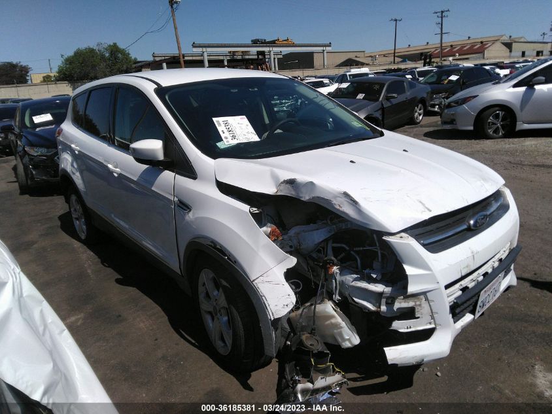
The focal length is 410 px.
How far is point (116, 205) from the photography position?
141 inches

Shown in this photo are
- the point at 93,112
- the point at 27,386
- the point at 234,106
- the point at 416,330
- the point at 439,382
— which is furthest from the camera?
the point at 93,112

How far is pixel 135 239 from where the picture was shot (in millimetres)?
3407

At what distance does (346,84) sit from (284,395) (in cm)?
1032

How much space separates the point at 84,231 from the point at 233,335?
10.3ft

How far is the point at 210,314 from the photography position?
2689 mm

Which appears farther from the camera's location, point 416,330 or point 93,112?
point 93,112

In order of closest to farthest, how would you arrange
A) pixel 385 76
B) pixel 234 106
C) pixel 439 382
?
pixel 439 382
pixel 234 106
pixel 385 76

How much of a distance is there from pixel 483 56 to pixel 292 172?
263ft

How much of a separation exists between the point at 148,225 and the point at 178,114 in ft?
2.89

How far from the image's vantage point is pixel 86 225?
14.9 ft

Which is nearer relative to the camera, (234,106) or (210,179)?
(210,179)

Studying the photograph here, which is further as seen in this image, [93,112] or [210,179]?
[93,112]

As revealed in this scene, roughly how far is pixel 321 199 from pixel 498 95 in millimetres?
7637

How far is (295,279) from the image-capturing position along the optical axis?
2440mm

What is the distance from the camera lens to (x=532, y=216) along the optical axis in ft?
15.0

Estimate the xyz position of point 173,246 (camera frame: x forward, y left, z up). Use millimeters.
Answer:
(2843, 715, -279)

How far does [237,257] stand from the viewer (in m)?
2.22

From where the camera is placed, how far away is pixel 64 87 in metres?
45.3

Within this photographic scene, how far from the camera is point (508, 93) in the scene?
8.10 meters

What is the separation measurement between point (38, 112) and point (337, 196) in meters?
8.13

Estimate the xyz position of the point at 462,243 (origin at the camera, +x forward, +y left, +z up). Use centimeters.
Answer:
(221, -101, -20)

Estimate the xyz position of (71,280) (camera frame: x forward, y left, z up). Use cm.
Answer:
(408, 205, -73)
